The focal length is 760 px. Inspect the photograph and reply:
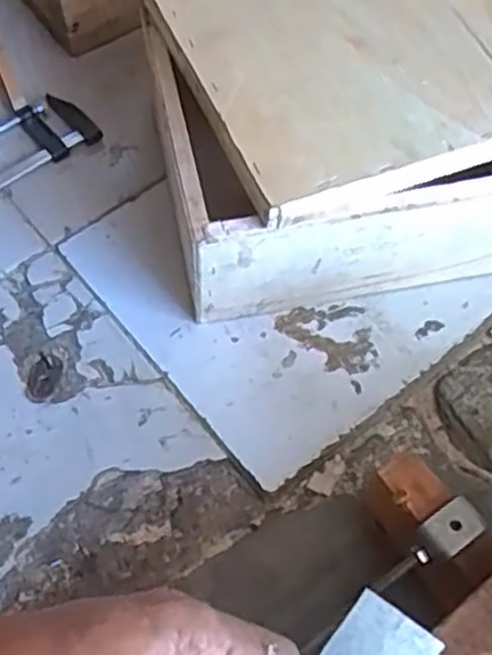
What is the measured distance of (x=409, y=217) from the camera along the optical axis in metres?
0.570

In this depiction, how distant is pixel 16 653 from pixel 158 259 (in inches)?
17.31

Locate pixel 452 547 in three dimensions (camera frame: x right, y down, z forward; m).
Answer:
(0.125, 0.134, 0.487)

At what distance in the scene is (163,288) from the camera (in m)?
0.650

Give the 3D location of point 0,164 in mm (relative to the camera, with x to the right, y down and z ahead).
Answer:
(-235, -156, 706)

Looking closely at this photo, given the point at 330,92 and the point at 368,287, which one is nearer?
the point at 330,92

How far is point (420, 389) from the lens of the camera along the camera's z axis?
0.641 meters

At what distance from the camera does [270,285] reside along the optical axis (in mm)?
605

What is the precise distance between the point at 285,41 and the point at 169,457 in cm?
32.4

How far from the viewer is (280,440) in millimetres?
597

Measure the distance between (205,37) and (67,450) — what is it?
0.342 meters

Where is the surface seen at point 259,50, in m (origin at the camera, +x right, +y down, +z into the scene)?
(0.009, -0.208, 0.570)

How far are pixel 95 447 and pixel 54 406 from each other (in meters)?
0.049

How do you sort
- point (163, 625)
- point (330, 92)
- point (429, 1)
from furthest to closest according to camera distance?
1. point (429, 1)
2. point (330, 92)
3. point (163, 625)

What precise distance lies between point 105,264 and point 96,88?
21.9 cm

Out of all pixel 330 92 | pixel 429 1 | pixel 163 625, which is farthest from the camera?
pixel 429 1

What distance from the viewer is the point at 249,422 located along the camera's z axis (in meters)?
0.604

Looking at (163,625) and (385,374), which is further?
(385,374)

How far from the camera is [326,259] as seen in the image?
59.3 centimetres

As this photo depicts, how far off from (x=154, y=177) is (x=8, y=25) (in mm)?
271

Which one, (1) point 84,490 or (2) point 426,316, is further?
(2) point 426,316

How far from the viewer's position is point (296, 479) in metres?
0.589

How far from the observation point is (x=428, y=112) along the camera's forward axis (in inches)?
22.26
